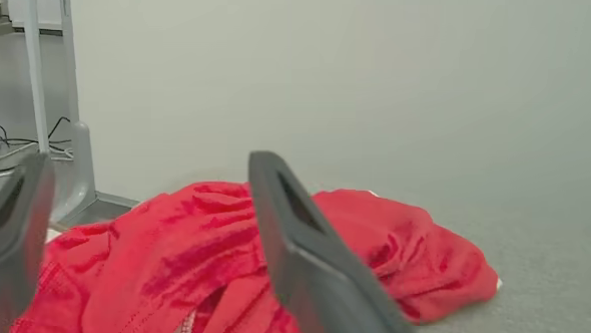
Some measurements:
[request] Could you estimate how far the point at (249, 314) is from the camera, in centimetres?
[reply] 25.1 centimetres
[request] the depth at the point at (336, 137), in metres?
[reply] 0.860 metres
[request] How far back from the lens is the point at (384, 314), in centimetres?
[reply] 7.4 centimetres
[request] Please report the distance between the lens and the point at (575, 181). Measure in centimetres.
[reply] 81.2 centimetres
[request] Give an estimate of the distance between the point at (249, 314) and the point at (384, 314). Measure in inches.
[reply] 7.4 inches
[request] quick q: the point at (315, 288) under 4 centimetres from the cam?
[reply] no
